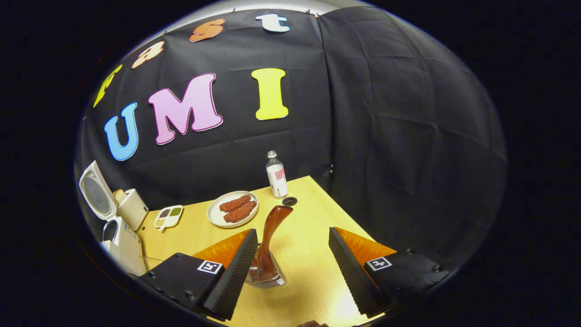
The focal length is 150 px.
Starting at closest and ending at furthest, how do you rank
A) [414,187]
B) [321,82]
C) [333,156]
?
[414,187]
[321,82]
[333,156]

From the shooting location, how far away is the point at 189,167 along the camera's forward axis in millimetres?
560

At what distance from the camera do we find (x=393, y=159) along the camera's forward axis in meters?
0.54

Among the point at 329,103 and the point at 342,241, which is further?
the point at 329,103

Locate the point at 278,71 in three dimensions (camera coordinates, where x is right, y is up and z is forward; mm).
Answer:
(-68, 562, 583)

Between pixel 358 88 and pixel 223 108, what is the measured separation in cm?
66.9

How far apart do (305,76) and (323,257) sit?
894 mm

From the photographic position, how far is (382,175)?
61.6cm

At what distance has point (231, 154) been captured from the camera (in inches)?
25.04

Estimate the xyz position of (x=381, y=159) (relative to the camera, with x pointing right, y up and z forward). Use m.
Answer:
(0.437, 0.047, 0.606)

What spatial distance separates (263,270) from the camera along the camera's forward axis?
18.3 centimetres

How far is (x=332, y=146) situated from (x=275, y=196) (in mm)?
553

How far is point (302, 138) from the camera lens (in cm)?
77.5

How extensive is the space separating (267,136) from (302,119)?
22.7 centimetres

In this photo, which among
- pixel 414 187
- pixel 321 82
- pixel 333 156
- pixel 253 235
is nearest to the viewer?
pixel 253 235

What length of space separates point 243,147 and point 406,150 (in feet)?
2.45

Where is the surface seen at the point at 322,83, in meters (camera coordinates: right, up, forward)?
(0.184, 0.566, 0.705)

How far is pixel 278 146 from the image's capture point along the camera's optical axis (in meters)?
0.73

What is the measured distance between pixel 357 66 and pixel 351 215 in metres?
1.03

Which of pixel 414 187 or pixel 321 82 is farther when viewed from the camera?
pixel 321 82

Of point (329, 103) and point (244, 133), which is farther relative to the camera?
point (329, 103)

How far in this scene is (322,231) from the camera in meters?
0.35

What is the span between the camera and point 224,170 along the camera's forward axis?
0.64 meters
